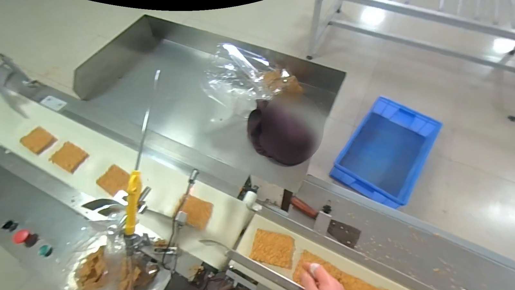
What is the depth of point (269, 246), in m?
0.572
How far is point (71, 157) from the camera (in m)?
0.727
